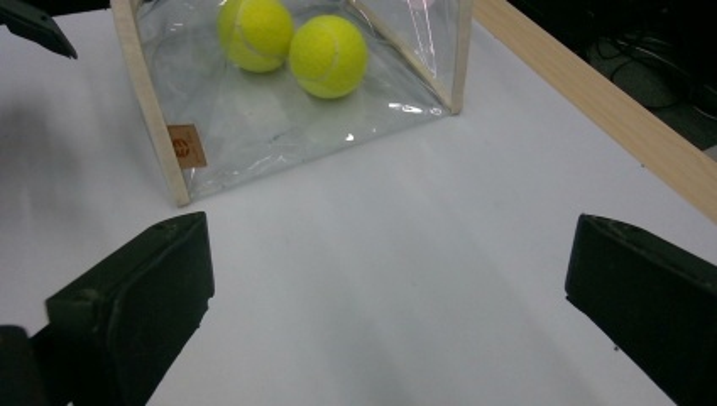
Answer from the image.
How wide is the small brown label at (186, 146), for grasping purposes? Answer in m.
0.02m.
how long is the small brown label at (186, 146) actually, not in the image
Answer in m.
0.03m.
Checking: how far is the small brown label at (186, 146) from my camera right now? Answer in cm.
24cm.
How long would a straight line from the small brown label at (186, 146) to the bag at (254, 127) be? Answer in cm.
8cm.
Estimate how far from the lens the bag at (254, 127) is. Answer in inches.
12in.
